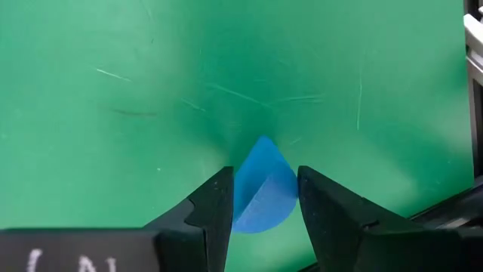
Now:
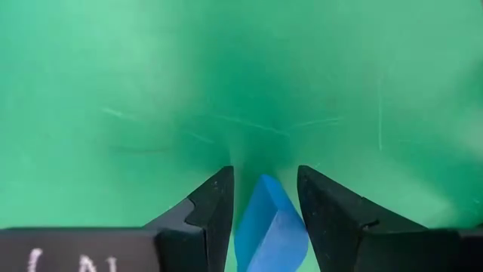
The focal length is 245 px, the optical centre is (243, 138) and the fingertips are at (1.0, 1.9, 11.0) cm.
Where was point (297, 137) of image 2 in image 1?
[282, 111]
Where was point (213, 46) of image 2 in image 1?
[208, 16]
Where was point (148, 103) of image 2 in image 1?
[142, 66]
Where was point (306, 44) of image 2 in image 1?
[295, 23]
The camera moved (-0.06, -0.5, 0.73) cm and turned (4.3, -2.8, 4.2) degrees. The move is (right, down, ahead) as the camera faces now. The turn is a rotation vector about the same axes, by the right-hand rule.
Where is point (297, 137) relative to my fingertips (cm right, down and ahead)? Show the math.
Same point in image 1: (282, 111)
Lens distortion: small
Without the rotation = (282, 111) rotated by (-4.3, 2.8, -4.2) degrees = (293, 126)
Disparity in y = 126 − 137 = -11 px
Pixels from centre = 126 − 138 = -12 px
Depth = (focal length × move down − pixels from centre × move ahead) / disparity = (245 × (-0.5) − (-12) × 0.73) / (-11) = (-122.5 − (-8.76)) / (-11) = -113.74 / (-11) = 10.3 cm
Right of the camera = (x − centre x) × depth / focal length = (297 − 243) × 10.3 / 245 = 2.3 cm
Down from the camera = (y − centre y) × depth / focal length = (137 − 138) × 10.3 / 245 = 0.0 cm
From the fingertips = (right, down, depth) − fingertips = (2.3, 0.0, 10.3) − (1.0, 1.9, 11.0) = (1.3, -1.9, -0.7) cm
Between the fingers? no
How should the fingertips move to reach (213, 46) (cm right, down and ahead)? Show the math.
Same point in image 1: (208, 16)
Lens distortion: small
Without the rotation = (208, 16) rotated by (-4.3, 2.8, -4.2) degrees = (213, 41)
Disparity in y = 41 − 46 = -5 px, too small to triangulate
Depth by eye ≈ 9.7 cm
Right of the camera = (x − centre x) × depth / focal length = (213 − 243) × 9.7 / 245 = -1.2 cm
Down from the camera = (y − centre y) × depth / focal length = (46 − 138) × 9.7 / 245 = -3.6 cm
From the fingertips = (right, down, depth) − fingertips = (-1.2, -3.6, 9.7) − (1.0, 1.9, 11.0) = (-2.2, -5.5, -1.3) cm
Between the fingers? no
